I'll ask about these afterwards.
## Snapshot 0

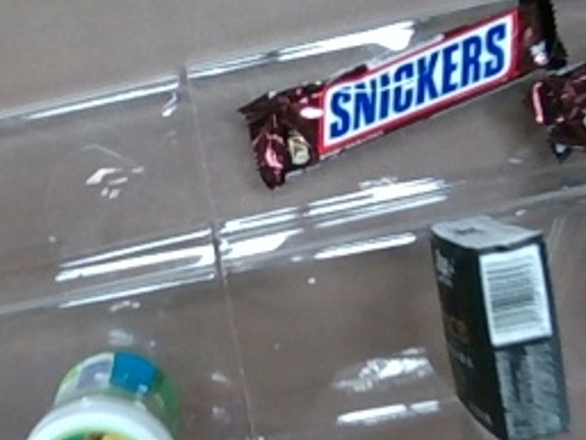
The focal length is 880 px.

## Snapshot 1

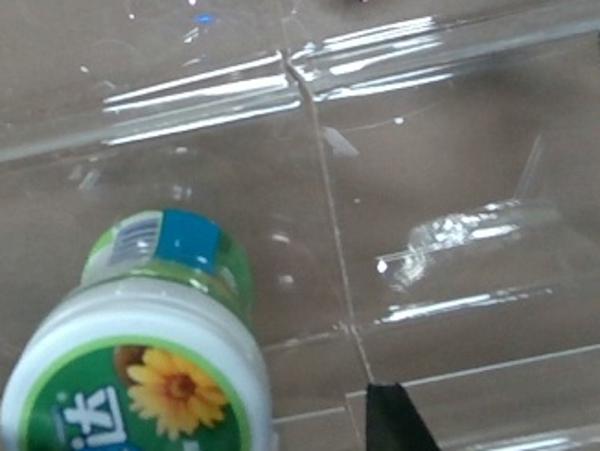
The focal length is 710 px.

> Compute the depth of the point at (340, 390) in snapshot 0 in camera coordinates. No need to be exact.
18in.
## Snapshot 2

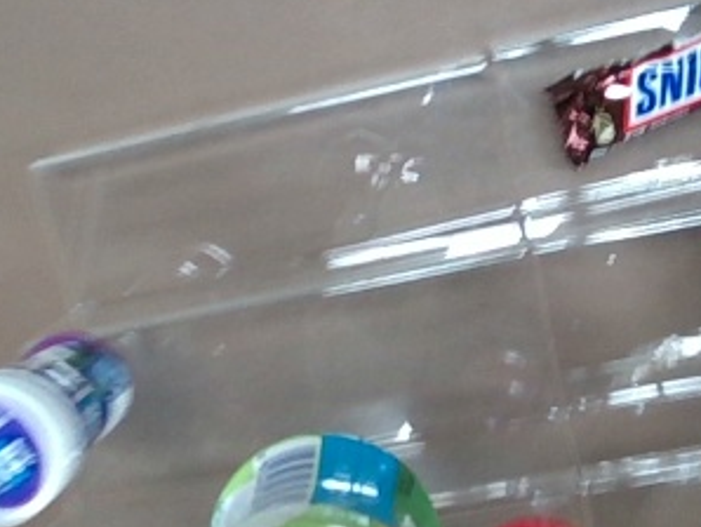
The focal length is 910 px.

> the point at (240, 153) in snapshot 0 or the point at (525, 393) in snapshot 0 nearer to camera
The point at (525, 393) in snapshot 0 is nearer the lens.
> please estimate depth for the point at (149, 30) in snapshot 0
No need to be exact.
Roughly 17in from the viewpoint.
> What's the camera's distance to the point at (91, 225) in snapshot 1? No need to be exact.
The depth is 12in.
